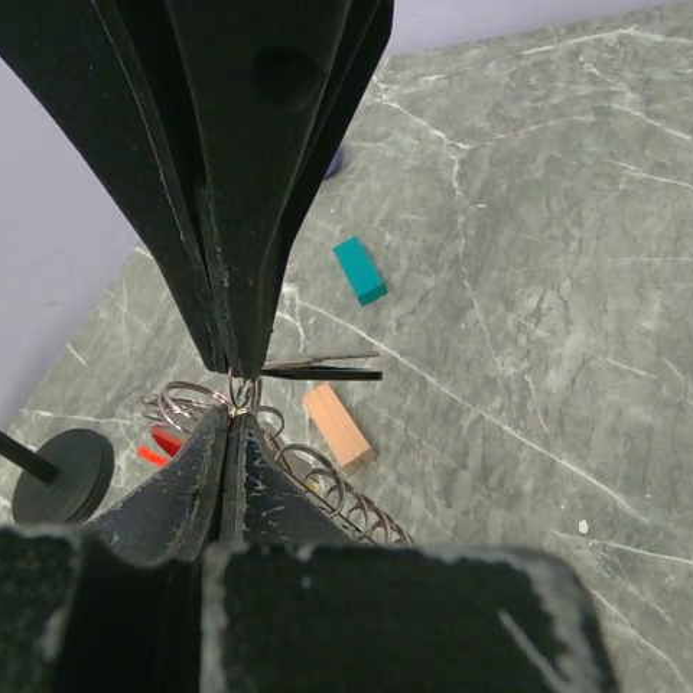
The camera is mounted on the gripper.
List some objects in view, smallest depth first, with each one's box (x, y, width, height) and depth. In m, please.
1. wooden block: [303, 383, 72, 88]; 0.440 m
2. teal block: [334, 237, 53, 69]; 0.543 m

